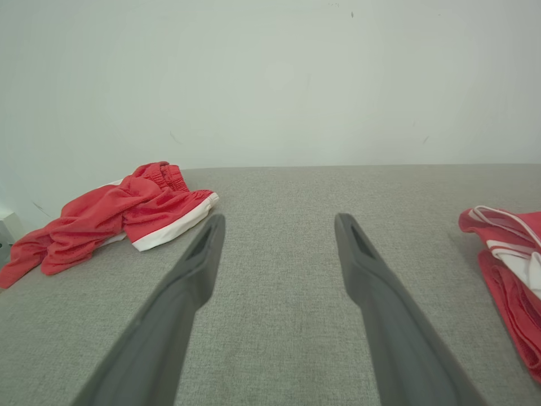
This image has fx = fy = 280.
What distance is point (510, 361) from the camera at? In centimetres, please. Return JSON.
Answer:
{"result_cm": 17.4}
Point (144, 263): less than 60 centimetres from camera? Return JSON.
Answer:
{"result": true}
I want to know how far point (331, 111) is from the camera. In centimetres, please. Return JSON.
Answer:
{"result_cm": 60.9}
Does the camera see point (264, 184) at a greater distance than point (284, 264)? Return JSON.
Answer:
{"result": true}
